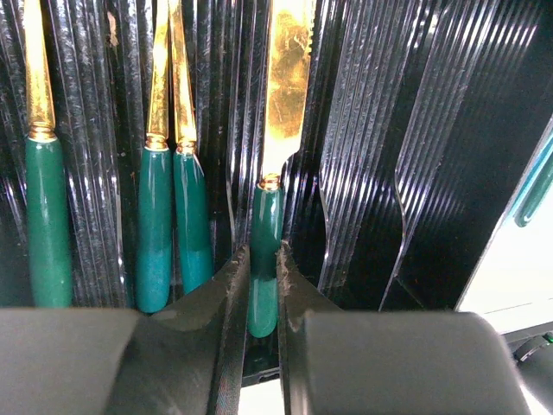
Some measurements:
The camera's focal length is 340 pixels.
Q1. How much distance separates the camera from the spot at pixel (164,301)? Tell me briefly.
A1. Approximately 162 millimetres.

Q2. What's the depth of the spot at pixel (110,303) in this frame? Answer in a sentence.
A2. I'd say 165 millimetres.

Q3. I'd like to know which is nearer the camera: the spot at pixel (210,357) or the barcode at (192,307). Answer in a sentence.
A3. The camera can't see the barcode from here.

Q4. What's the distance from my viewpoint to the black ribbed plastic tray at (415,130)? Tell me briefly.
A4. Approximately 175 millimetres.

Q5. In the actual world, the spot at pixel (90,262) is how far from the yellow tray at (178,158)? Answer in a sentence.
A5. There isn't a yellow tray in this view.

